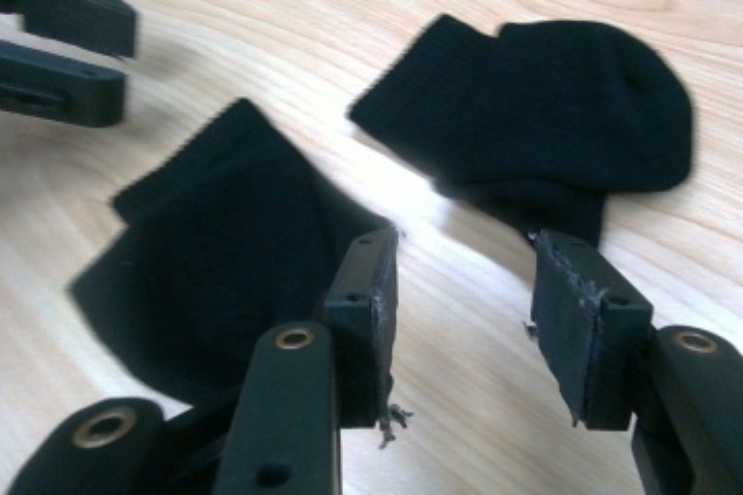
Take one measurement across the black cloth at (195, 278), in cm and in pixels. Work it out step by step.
Physical span ≈ 10.1 cm
Endpoints: (123, 362), (300, 157)
Apparent span = √((300 − 123)² + (362 − 157)²) = 271 px
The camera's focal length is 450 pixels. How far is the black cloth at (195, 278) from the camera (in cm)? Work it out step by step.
Depth = focal length × physical span ÷ apparent span = 450 × 10.1 ÷ 271 = 16.8 cm
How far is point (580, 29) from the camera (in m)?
0.178
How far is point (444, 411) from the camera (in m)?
0.144
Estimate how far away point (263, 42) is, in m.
0.230
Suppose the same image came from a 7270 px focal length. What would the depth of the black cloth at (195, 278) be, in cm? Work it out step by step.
Depth = focal length × physical span ÷ apparent span = 7270 × 10.1 ÷ 271 = 270.9 cm
